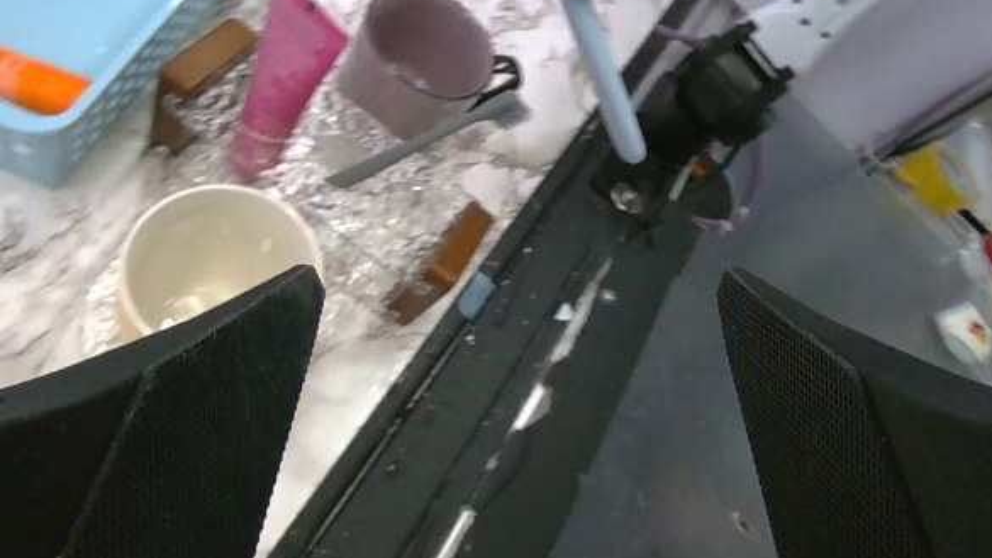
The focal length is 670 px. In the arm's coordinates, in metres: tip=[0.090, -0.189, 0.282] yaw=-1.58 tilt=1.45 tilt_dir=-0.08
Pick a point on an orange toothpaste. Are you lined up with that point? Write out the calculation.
Orange toothpaste: at (36, 87)
Spot straight below the gripper: (272, 471)
Gap right in the image ≈ -0.162 m
Gap up in the image ≈ 0.172 m
Image right, in the arm's axes = (cos(yaw), sin(yaw)) = (cos(-1.58), sin(-1.58)) = (-0.009, -1.000)
Image up, in the arm's axes = (-sin(yaw), cos(yaw)) = (1.000, -0.009)
Move = gap right × image right + gap up × image up = -0.162 × (-0.009, -1.000) + 0.172 × (1.000, -0.009) = (0.173, 0.160) m
Target = tip + move = (0.090, -0.189) + (0.173, 0.160) = (0.263, -0.029) m
Distance to move = √(0.173² + 0.160²) = 0.236 m
Lined up (within 0.02 m)? 0.236 ≥ 0.02, so no
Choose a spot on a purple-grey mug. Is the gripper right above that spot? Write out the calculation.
Purple-grey mug: at (419, 66)
Spot straight below the gripper: (272, 471)
Gap right in the image ≈ 0.043 m
Gap up in the image ≈ 0.284 m
Image right, in the arm's axes = (cos(yaw), sin(yaw)) = (cos(-1.58), sin(-1.58)) = (-0.009, -1.000)
Image up, in the arm's axes = (-sin(yaw), cos(yaw)) = (1.000, -0.009)
Move = gap right × image right + gap up × image up = 0.043 × (-0.009, -1.000) + 0.284 × (1.000, -0.009) = (0.284, -0.046) m
Target = tip + move = (0.090, -0.189) + (0.284, -0.046) = (0.374, -0.235) m
Distance to move = √(0.284² + (-0.046)²) = 0.288 m
Lined up (within 0.02 m)? 0.288 ≥ 0.02, so no
